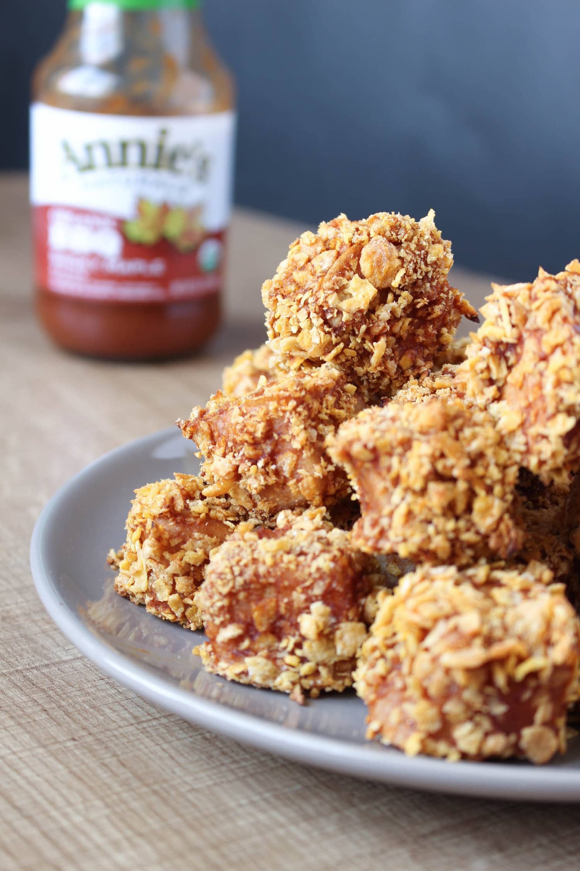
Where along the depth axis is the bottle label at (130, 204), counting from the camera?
52.9 centimeters

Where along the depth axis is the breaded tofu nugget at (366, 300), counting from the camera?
36.5 centimeters

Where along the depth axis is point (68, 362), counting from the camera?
55.9 centimeters

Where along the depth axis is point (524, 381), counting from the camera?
33.7 centimeters

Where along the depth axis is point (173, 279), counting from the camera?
54.1 centimeters

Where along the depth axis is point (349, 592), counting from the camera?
34.2 centimeters

